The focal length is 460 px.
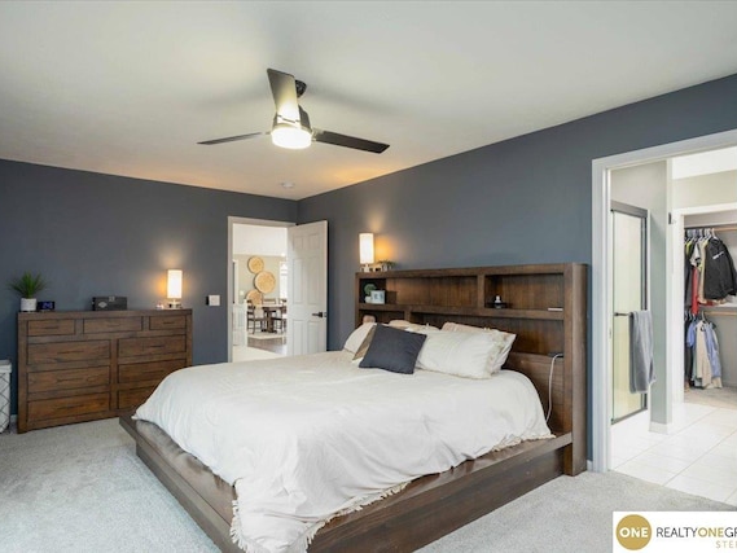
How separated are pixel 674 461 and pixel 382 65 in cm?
352

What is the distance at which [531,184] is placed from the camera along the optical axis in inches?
145

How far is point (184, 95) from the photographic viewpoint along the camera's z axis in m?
2.88

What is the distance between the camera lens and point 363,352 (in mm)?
3812

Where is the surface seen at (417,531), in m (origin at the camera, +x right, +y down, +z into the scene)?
(0.24, 1.27, 2.29)

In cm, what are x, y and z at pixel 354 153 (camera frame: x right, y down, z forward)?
(-13, -111, 415)

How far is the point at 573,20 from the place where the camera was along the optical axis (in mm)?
2121

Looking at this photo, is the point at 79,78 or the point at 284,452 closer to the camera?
the point at 284,452

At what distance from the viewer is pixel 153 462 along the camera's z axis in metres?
3.02

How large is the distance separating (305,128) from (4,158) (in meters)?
3.59

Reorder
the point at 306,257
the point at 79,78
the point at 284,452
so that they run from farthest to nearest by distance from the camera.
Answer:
the point at 306,257, the point at 79,78, the point at 284,452

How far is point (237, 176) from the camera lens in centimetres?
497

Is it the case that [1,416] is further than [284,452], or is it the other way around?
[1,416]

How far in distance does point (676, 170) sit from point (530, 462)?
3.93 metres

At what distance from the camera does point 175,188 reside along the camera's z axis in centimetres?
530

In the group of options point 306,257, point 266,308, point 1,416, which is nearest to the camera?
point 1,416

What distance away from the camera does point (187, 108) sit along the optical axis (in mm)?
3082

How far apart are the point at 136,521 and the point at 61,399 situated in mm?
2340

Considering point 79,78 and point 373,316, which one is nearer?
point 79,78

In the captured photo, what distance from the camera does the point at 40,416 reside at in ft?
13.4

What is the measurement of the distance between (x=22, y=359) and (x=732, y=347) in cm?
780

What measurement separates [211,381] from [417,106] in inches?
89.8

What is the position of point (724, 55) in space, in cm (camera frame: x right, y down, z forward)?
(188, -117, 247)
